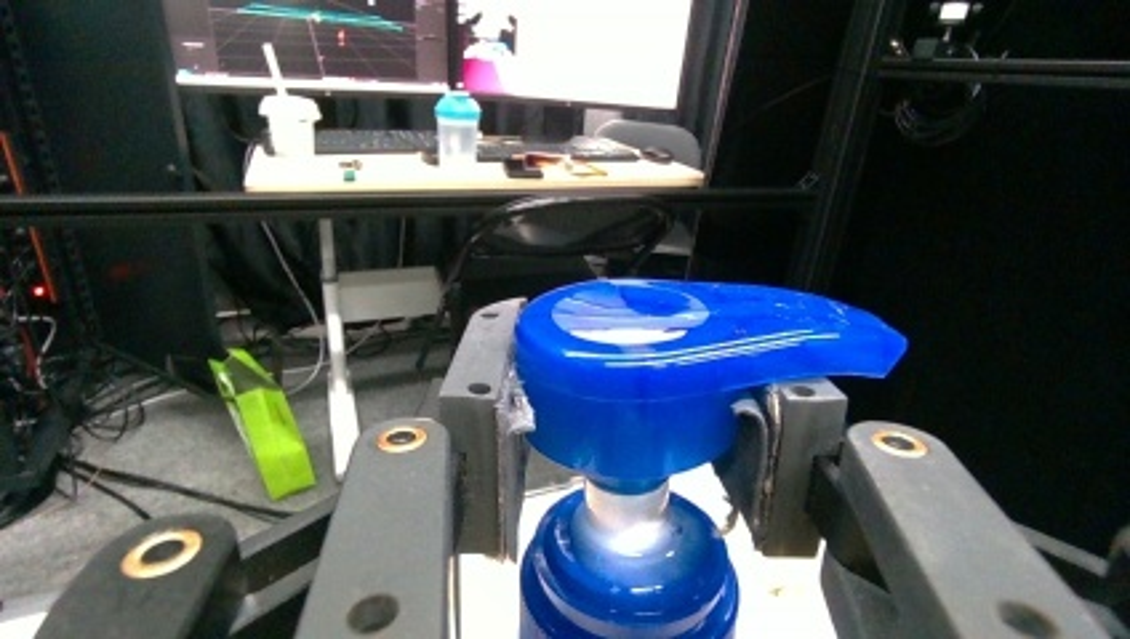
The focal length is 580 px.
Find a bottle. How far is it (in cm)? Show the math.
Pixel: (457, 107)
Endpoints: (458, 91), (458, 163)
Size in the image = 163 − 91 = 72 px
True size ≈ 13.9 cm
Depth = focal length × true size ÷ size in the image = 580 × 13.9 ÷ 72 = 112.0 cm
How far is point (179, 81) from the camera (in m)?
1.18
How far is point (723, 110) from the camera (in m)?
1.24
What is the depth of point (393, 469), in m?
0.07
